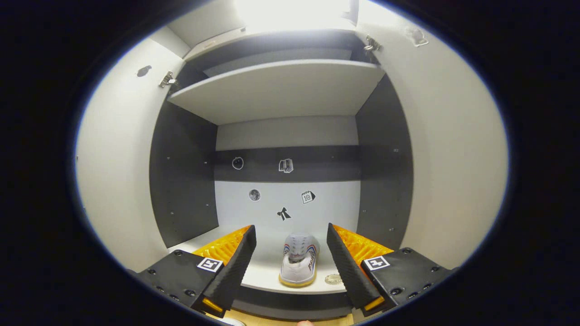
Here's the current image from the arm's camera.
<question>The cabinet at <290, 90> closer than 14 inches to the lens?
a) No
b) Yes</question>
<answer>b) Yes</answer>
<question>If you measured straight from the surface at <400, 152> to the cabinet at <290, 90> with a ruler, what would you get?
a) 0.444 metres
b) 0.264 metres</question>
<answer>b) 0.264 metres</answer>
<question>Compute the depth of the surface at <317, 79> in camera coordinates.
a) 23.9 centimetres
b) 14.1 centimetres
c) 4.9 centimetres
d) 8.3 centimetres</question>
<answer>a) 23.9 centimetres</answer>
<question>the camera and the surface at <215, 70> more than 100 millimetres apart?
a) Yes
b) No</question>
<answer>a) Yes</answer>
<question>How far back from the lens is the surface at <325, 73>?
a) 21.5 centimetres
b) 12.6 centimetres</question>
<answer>a) 21.5 centimetres</answer>
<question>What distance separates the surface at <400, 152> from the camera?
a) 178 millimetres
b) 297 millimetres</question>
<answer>a) 178 millimetres</answer>
